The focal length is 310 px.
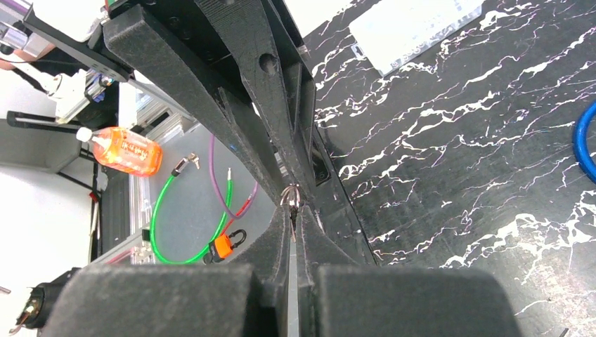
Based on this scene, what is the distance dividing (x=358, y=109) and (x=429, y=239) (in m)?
0.27

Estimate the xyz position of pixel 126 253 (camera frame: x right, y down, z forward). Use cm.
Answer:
(-44.8, 21.4, 78.6)

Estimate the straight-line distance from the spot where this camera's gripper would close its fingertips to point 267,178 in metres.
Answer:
0.03

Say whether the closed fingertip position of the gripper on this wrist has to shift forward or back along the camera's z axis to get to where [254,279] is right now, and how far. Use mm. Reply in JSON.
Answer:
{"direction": "back", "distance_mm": 109}

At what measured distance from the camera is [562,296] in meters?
0.36

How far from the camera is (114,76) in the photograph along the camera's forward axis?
437mm

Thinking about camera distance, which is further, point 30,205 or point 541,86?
point 30,205

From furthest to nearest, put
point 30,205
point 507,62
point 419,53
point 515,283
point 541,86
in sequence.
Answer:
point 30,205 > point 419,53 > point 507,62 > point 541,86 > point 515,283

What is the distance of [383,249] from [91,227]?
8.269 feet

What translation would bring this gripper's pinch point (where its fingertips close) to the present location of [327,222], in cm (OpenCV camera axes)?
(5.3, 7.1, 39.6)

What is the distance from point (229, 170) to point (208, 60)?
1.855 feet

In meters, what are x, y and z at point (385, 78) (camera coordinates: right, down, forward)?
(0.166, -0.177, 0.579)

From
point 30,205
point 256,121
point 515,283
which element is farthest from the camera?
point 30,205

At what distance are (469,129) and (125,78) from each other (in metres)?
0.52

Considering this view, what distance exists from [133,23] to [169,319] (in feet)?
0.41

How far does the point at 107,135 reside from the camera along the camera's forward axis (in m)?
0.75

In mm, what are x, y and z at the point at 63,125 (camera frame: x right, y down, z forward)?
(-1021, -201, 1310)

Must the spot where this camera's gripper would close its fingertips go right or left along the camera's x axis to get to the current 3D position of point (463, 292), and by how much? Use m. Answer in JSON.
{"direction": "right", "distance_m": 0.019}

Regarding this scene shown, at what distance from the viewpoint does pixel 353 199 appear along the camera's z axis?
1.744 ft

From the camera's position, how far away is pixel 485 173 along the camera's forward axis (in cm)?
44.2

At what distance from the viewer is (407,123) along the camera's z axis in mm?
528

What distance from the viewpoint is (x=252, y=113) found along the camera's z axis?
0.18 metres

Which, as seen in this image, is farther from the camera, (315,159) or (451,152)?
(315,159)

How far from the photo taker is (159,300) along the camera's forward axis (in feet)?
0.10

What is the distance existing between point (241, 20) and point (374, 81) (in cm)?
51.1

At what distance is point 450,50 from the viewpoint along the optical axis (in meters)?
0.53

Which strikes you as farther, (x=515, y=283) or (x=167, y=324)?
(x=515, y=283)
